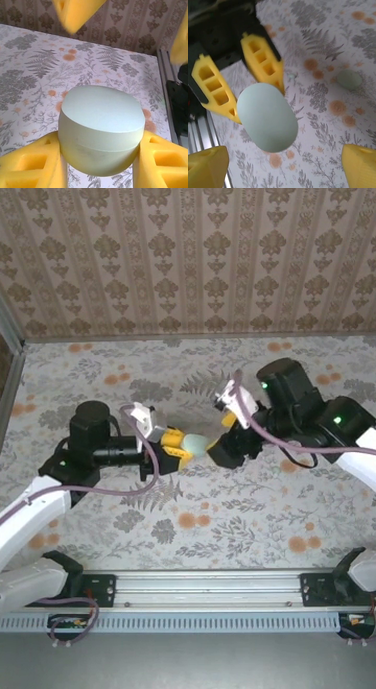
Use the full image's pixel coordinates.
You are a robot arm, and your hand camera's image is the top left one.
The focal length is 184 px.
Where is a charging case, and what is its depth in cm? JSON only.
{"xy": [99, 131], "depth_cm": 6.7}
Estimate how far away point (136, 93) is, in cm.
51.5
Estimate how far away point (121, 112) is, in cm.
8.0
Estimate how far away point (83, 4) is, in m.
0.130
